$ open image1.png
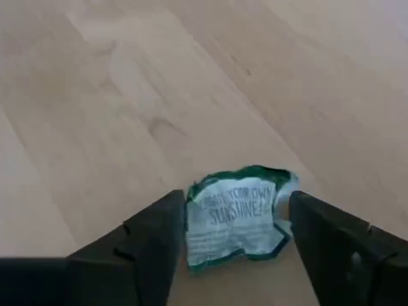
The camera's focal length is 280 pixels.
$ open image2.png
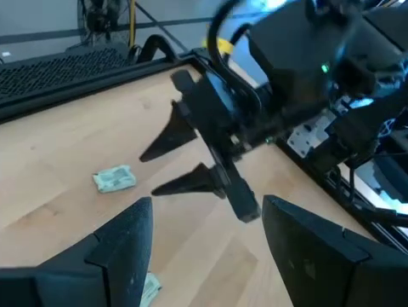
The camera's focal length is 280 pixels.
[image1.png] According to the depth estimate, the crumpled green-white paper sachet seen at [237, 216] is 91 millimeters from the camera.
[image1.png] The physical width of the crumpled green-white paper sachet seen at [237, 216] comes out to 37 millimeters.
